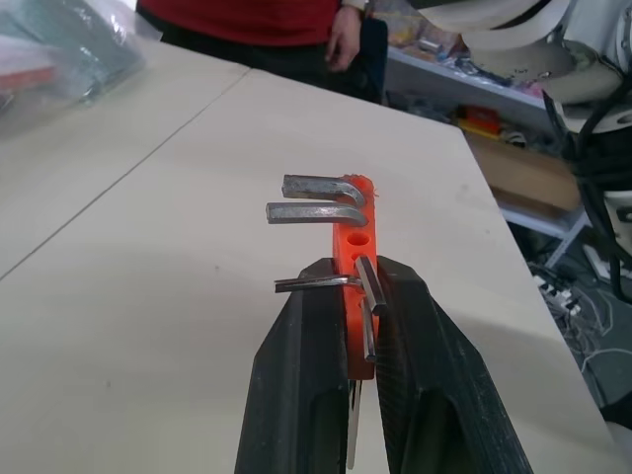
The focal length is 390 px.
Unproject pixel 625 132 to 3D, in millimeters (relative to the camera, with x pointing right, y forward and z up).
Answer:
(174, 214, 60)

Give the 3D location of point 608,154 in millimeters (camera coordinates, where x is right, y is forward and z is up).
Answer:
(171, 223, 50)

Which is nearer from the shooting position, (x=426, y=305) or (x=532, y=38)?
(x=426, y=305)

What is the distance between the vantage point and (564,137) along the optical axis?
23.3 centimetres

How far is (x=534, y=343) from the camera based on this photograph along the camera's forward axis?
0.958 ft

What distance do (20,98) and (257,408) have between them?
1.317 ft

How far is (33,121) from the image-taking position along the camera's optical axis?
35.7 centimetres

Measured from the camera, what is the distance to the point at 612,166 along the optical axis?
224 mm

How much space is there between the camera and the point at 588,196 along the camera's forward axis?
0.242m

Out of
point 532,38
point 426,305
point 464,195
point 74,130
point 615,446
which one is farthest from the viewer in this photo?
point 464,195

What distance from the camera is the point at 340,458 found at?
6.2cm

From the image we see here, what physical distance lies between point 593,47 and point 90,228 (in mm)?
313

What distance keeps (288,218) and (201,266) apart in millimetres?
200

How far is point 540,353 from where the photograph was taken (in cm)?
28.5

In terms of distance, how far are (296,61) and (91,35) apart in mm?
429

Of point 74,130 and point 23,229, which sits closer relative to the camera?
point 23,229

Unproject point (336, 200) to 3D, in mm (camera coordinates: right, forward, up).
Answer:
(5, 91, 9)

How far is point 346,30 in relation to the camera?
81.4 cm

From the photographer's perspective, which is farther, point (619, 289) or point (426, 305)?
point (619, 289)

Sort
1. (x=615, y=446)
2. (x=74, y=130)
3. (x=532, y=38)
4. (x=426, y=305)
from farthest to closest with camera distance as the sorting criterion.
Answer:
(x=74, y=130) > (x=615, y=446) > (x=532, y=38) > (x=426, y=305)

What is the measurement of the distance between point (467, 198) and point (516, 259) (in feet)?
0.365

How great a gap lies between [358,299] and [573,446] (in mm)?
235

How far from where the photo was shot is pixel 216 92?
53.2 cm
